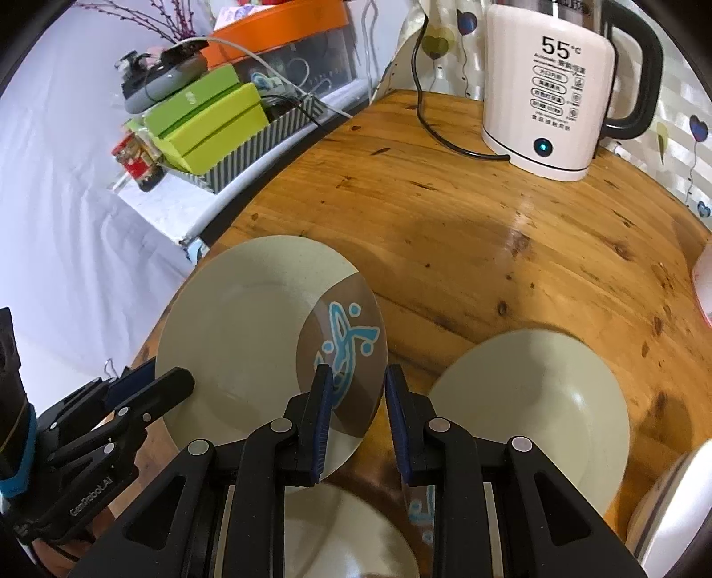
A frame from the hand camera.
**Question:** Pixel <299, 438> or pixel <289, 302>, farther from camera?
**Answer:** Pixel <289, 302>

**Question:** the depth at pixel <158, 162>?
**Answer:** 411mm

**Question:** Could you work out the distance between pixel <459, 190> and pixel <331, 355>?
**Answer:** 192mm

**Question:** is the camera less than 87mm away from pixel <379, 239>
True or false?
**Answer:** False

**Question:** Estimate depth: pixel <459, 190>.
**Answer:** 226mm

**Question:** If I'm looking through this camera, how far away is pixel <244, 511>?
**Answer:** 43mm

